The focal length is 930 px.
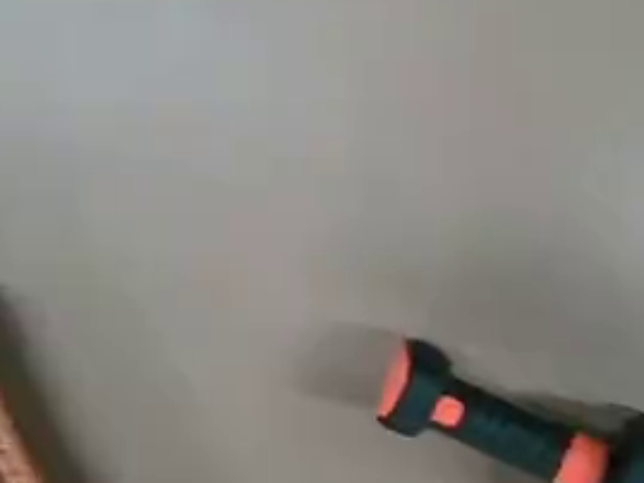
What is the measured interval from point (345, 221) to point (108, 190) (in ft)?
0.462

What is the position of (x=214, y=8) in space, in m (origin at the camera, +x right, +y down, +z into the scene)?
(-0.062, -0.136, 0.545)

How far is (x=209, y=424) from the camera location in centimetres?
57.1

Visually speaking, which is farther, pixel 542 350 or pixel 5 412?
pixel 542 350

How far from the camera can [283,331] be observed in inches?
22.23

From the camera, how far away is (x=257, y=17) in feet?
1.787

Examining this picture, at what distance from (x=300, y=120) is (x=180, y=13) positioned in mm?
93

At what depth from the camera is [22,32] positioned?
54.8 centimetres

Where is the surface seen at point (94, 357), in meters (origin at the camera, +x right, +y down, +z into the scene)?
(-0.135, 0.069, 0.568)

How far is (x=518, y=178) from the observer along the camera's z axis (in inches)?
21.72

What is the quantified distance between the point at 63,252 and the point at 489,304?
0.256 m

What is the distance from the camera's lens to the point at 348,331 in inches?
22.20

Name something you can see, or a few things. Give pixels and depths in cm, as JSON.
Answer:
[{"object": "scanner", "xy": [532, 441], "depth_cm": 50.0}]

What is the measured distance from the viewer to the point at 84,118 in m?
0.553

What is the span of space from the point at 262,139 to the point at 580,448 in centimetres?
25.3

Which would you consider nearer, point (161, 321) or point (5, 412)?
point (5, 412)

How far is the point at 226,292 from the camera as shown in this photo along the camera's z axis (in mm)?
563
